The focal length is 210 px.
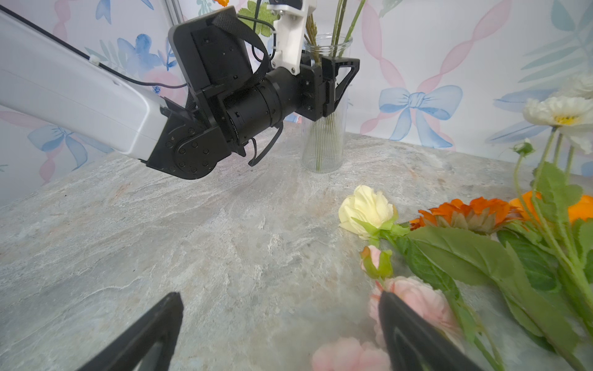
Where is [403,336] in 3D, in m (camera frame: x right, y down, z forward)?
(0.047, 0.054, 0.078)

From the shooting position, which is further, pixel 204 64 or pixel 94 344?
pixel 94 344

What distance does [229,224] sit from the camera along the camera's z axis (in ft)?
1.087

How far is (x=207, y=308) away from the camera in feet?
0.793

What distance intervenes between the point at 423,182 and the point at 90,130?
0.446 meters

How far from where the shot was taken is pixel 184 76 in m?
0.204

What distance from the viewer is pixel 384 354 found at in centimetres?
16.7

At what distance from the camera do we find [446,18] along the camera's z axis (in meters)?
0.348

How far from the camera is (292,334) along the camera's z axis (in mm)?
214

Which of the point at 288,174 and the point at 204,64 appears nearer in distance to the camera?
the point at 204,64

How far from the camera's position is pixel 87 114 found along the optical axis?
0.168 meters

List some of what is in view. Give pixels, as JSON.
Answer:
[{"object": "stem-filled clear vase", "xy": [323, 141]}]

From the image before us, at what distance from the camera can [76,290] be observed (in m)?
0.274

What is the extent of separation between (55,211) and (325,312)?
1.699 feet

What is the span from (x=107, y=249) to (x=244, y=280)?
8.99 inches

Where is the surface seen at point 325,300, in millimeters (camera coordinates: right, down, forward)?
(51, 122, 234)

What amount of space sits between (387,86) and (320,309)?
43.4cm

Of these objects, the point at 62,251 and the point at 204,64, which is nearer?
the point at 204,64
